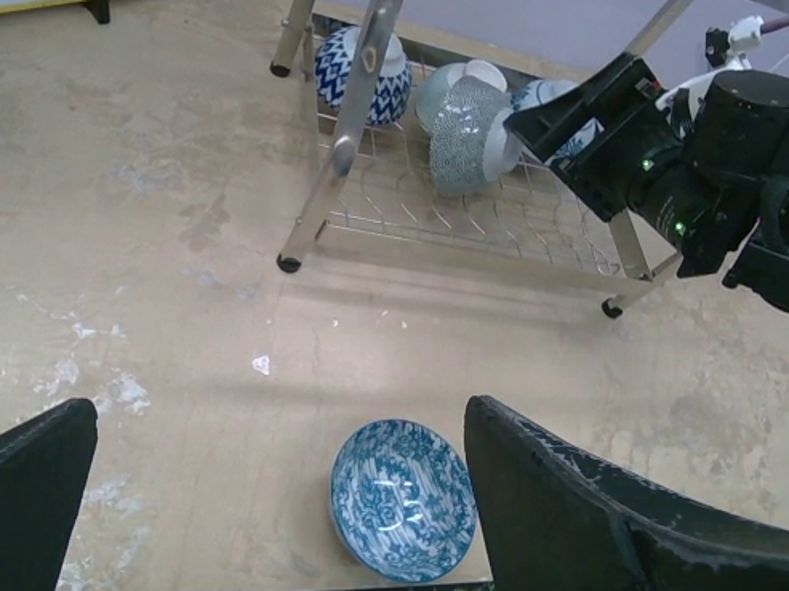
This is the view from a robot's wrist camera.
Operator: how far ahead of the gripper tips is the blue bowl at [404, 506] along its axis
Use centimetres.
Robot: 13.5 centimetres
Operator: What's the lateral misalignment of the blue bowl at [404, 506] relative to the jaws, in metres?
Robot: Right 0.082 metres
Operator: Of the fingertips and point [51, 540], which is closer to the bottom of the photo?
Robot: Point [51, 540]
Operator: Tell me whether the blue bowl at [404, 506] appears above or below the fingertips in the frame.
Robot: Below
